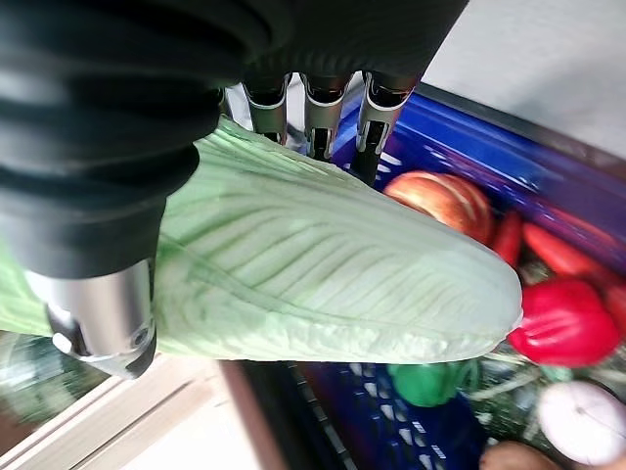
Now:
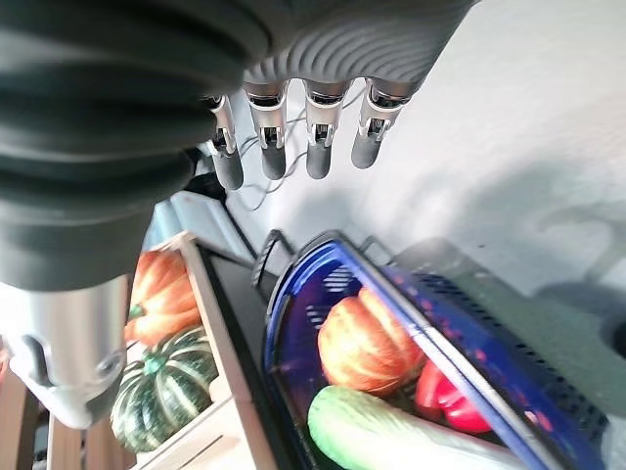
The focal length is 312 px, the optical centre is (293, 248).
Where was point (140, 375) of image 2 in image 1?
hidden
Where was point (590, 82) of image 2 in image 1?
out of view
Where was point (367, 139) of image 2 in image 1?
moved
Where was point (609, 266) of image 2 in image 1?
out of view
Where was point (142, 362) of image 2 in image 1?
hidden
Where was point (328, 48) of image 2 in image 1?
moved
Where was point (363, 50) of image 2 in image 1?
moved
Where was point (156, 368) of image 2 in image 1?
hidden
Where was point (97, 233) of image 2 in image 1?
on the gripper
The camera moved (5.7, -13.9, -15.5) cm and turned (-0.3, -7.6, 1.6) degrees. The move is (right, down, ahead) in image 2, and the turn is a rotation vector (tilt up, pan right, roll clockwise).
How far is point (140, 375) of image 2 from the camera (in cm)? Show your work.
In image 1: hidden, so can't triangulate
Depth by eye ≈ 58.9 cm
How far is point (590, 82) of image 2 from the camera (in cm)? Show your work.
In image 1: out of view, so can't triangulate
Depth by eye ≈ 54.0 cm
